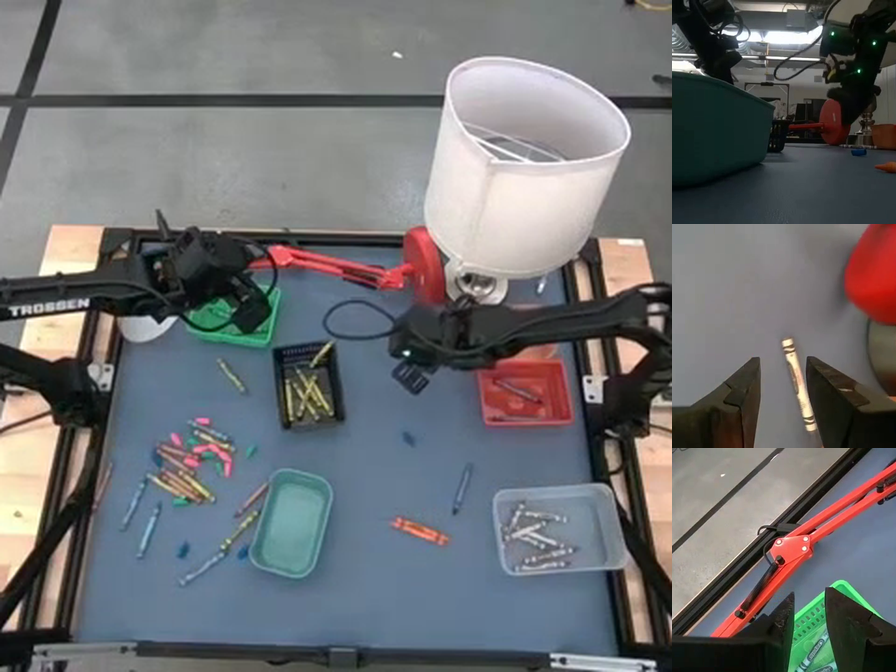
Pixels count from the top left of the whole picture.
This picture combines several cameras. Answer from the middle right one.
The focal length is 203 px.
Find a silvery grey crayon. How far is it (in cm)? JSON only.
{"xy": [797, 384], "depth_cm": 17.5}
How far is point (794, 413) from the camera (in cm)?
17.2
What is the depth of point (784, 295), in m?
0.181
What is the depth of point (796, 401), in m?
0.174
